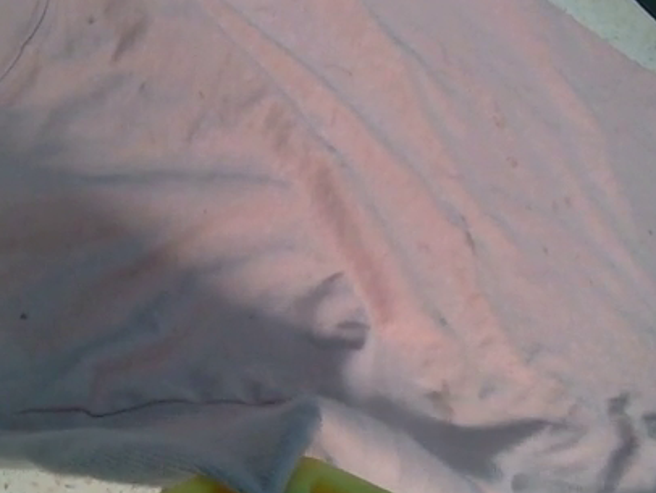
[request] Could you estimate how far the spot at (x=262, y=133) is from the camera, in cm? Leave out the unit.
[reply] 33.3
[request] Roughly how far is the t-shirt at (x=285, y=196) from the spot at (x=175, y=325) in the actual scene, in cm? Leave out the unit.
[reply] 9.5
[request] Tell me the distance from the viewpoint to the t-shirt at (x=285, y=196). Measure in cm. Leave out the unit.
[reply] 33.1
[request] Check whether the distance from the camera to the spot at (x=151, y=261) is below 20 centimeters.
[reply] No.
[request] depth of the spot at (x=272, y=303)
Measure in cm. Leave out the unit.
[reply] 31.1
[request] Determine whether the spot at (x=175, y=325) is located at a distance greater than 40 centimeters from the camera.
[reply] No.
